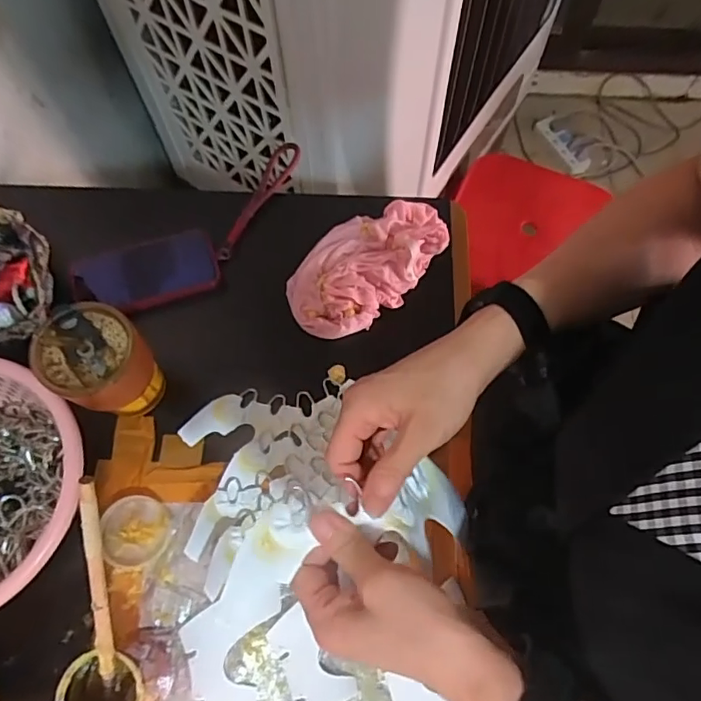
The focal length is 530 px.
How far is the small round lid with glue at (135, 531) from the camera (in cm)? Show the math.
Endpoints: (135, 493), (135, 568)
Actual size ≈ 7.0 cm
Size in the image = 568 - 493 = 75 px
Depth = focal length · actual size / size in the image = 530 · 7.0 / 75 = 49.5 cm
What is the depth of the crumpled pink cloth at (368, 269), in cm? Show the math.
Endpoints: (293, 318), (441, 218)
Actual size ≈ 19.7 cm
Size in the image = √((441 - 293)² + (318 - 218)²) = 179 px
Depth = focal length · actual size / size in the image = 530 · 19.7 / 179 = 58.3 cm
